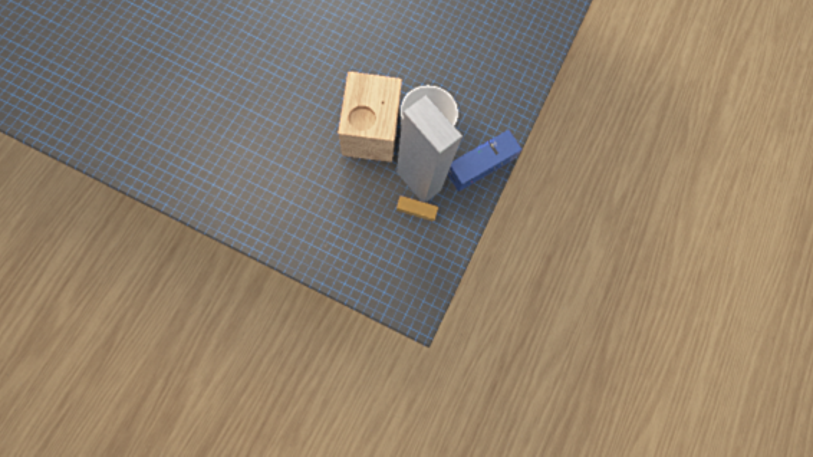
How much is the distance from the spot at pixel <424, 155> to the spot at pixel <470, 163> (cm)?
13.8
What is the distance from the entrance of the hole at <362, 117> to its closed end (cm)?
1.1
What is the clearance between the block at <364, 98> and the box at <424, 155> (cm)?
1.5
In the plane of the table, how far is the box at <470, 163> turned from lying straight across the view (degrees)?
31
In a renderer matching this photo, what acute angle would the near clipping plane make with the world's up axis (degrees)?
77
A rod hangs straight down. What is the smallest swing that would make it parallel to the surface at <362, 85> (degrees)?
90
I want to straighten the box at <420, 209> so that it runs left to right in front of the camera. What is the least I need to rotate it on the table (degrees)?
16
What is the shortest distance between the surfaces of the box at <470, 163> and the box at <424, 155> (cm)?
2.0
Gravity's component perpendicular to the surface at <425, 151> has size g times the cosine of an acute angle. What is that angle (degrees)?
90
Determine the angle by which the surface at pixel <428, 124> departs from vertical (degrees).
89
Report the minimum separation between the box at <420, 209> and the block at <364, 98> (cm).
5.2
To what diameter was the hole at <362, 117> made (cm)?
3.4
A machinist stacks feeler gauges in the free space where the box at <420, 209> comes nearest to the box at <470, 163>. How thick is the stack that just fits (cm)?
3.8
